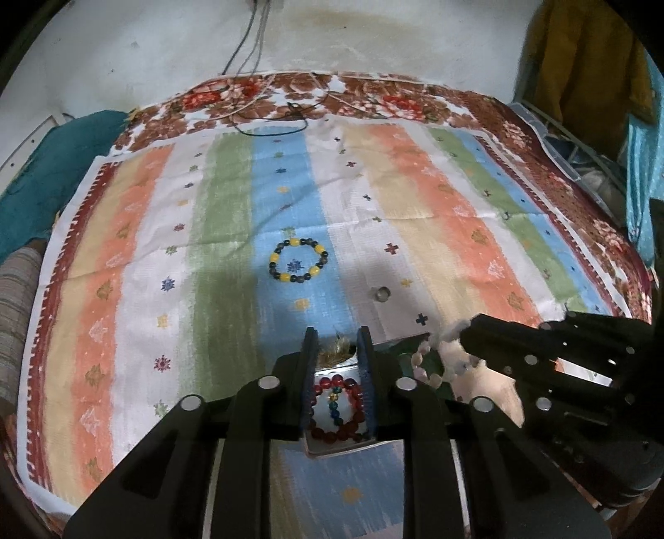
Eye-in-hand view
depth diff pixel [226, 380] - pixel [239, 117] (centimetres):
-35.0
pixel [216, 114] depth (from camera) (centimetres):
59.1
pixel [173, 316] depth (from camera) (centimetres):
27.7
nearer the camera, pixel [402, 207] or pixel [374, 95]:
pixel [402, 207]
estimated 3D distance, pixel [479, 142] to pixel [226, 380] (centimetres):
93.8
